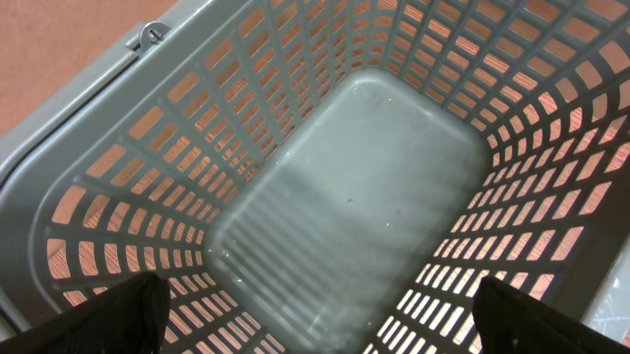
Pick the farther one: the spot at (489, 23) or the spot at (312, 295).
Of the spot at (489, 23) and the spot at (312, 295), the more remote from the camera is the spot at (312, 295).
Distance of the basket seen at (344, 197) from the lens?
From the viewpoint of this photo, the basket seen at (344, 197) is 0.417 meters away.
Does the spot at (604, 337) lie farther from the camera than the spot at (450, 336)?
No
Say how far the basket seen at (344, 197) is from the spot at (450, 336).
Measured point to point, the basket seen at (344, 197) and the spot at (450, 336) are 0.217 meters apart.
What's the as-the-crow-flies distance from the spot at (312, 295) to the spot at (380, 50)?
As the crow flies, the spot at (312, 295) to the spot at (380, 50) is 0.323 meters.
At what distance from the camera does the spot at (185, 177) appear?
The z-distance from the camera to the spot at (185, 177) is 0.286 meters.
